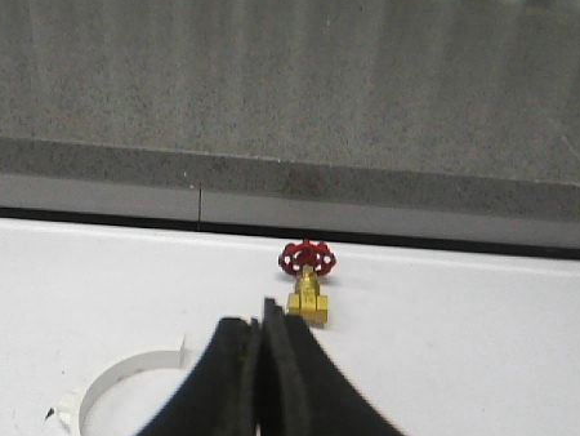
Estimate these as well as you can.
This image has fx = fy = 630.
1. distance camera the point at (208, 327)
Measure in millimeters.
535mm
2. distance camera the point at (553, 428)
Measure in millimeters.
483mm
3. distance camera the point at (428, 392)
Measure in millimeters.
501mm
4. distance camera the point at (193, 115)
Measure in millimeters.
642mm
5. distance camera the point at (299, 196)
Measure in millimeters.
615mm
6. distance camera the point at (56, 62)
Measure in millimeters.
722mm
